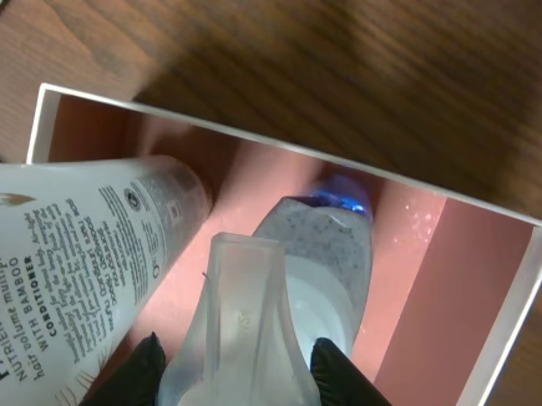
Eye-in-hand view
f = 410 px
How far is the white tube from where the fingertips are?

About 6cm

